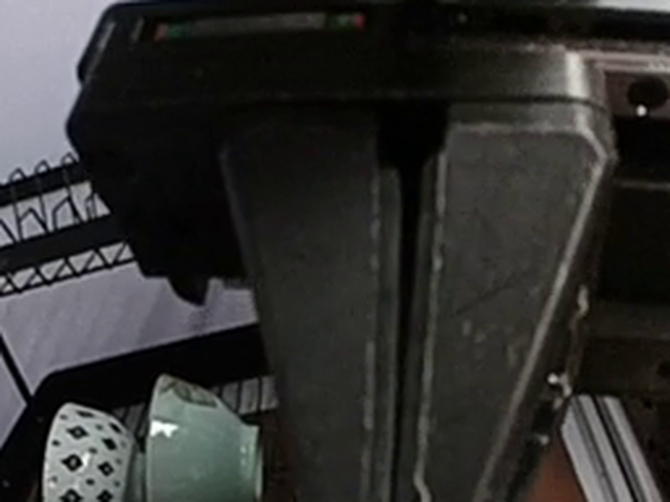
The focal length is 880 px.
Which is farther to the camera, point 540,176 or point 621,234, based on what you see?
point 621,234

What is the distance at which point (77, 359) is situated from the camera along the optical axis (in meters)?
0.748

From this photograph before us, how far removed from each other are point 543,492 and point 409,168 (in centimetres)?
47.7

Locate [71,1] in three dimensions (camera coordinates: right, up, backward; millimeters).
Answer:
(-189, 191, -622)

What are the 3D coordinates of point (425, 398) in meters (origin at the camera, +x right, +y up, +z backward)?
(0.010, -0.015, -0.092)

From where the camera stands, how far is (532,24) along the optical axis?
114mm

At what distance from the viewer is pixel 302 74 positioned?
0.109m

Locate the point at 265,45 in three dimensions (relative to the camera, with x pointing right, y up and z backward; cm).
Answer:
(-0.9, 2.7, -11.4)

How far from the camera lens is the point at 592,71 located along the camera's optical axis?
0.354 feet

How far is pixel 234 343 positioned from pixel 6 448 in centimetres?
20.7

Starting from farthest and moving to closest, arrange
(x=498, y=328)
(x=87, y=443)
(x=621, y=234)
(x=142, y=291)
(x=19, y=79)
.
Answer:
(x=142, y=291) → (x=19, y=79) → (x=87, y=443) → (x=621, y=234) → (x=498, y=328)

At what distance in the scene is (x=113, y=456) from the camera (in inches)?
20.92

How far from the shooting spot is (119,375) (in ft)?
2.412

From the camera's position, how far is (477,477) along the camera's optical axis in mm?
89

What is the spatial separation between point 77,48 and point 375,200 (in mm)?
590

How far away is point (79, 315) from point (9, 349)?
0.077m

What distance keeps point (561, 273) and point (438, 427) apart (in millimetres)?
22

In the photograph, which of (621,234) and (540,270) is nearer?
(540,270)

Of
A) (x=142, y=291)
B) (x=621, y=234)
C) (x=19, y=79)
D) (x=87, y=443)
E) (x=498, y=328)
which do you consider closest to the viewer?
(x=498, y=328)

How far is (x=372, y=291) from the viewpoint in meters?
0.097

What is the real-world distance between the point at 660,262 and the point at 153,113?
0.077m

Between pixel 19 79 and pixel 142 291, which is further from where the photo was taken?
pixel 142 291

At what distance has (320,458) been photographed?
92 mm
